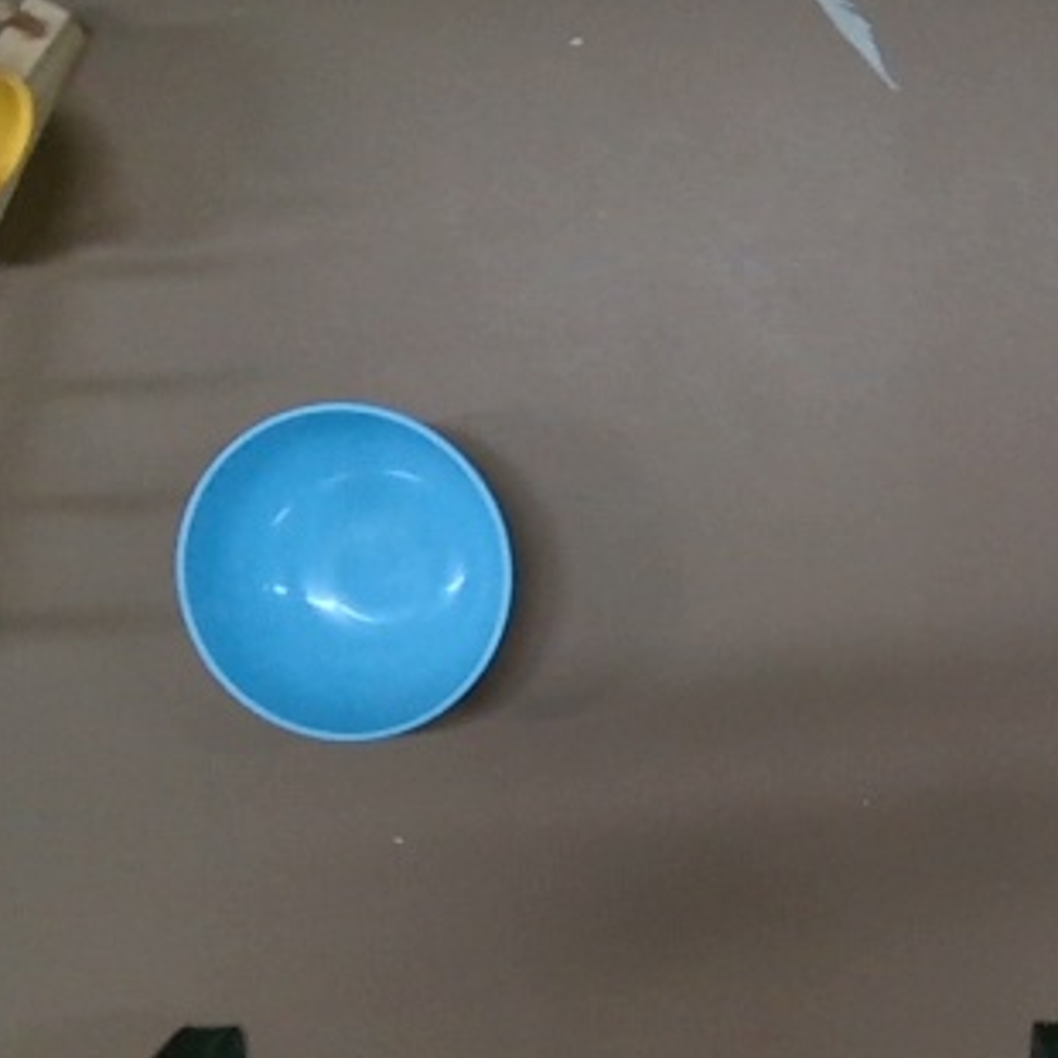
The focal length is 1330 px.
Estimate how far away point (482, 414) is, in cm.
56.6
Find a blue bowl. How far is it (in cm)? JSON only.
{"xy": [342, 537], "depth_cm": 56.2}
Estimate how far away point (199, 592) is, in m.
0.533
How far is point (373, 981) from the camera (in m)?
0.589
